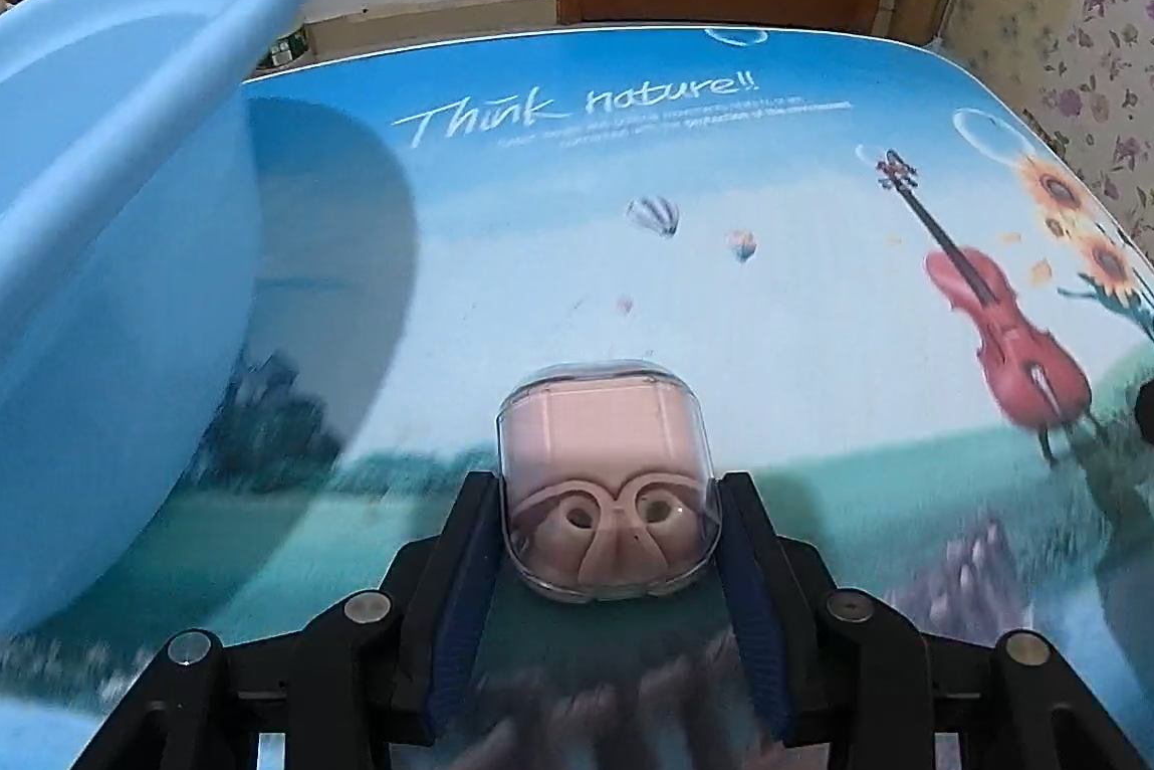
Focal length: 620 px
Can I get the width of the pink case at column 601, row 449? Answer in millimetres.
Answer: 39
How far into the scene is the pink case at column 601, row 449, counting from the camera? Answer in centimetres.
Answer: 11.4
